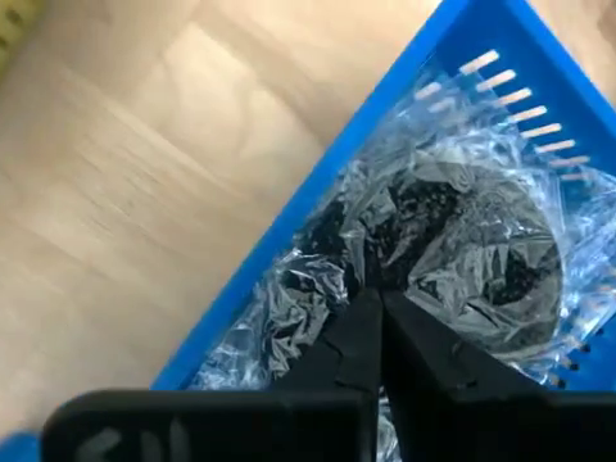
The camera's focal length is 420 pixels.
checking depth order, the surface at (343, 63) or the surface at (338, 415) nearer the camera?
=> The surface at (338, 415)
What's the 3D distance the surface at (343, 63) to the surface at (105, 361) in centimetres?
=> 12.9 centimetres
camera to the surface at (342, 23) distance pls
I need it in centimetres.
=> 14.2 centimetres
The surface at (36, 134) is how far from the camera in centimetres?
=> 12.7 centimetres
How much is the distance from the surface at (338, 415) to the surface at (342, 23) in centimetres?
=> 13.9 centimetres
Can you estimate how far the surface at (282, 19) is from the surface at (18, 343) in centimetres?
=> 13.3 centimetres
